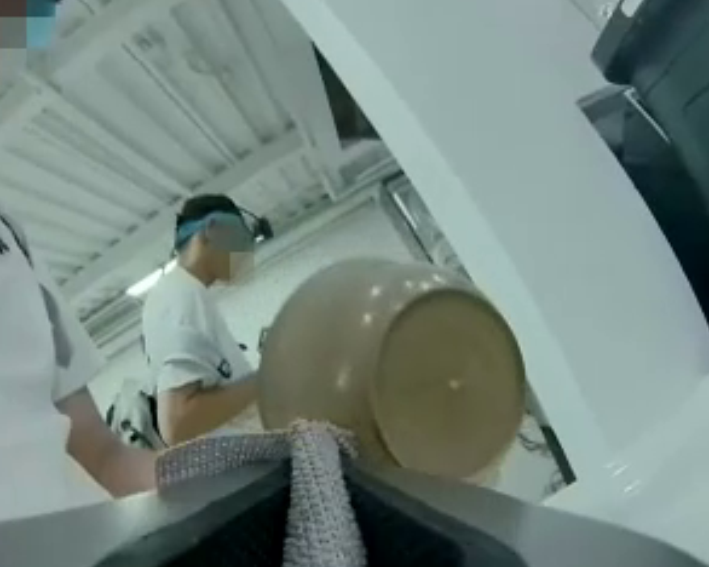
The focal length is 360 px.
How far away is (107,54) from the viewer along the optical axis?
1.29 m

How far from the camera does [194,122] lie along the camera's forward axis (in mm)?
2212

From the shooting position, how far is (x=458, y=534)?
0.07m

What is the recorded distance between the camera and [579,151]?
0.49 meters

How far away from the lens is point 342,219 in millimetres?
3686

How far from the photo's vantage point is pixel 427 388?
0.371ft

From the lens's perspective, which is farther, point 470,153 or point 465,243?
point 465,243

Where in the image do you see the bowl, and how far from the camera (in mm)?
[398,362], 110 mm

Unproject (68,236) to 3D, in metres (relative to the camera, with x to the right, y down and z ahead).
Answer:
(-2.306, -0.390, 2.454)

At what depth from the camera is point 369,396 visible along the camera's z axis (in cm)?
10.7

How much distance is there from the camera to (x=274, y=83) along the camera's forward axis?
88.96 inches

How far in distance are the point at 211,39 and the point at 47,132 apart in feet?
3.51

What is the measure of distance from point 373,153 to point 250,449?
11.912ft

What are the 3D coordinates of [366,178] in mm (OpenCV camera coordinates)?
(130, -1072, 3649)

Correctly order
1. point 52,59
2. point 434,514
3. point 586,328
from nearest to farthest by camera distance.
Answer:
1. point 434,514
2. point 586,328
3. point 52,59

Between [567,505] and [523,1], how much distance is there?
6.805 ft

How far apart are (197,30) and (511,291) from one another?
201.4cm

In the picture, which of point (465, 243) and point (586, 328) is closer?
point (586, 328)
